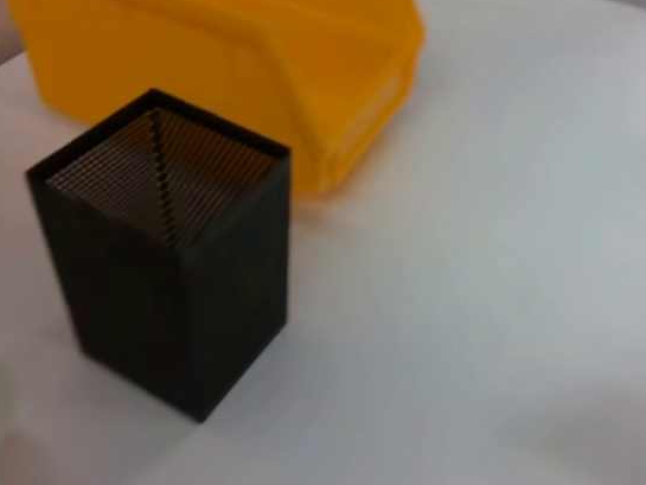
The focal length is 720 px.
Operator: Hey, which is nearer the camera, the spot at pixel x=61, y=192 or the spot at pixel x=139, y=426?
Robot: spot at pixel x=61, y=192
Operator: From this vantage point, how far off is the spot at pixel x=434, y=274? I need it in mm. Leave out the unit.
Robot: 388
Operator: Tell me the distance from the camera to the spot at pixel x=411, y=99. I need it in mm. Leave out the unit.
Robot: 509
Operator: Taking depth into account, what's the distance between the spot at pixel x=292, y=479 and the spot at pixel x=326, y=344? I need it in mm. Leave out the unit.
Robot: 72
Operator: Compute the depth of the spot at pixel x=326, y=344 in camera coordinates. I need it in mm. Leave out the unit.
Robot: 351
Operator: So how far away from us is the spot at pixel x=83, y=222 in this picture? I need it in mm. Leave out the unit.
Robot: 261
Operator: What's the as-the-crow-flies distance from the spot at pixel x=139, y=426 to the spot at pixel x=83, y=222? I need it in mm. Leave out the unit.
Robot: 102
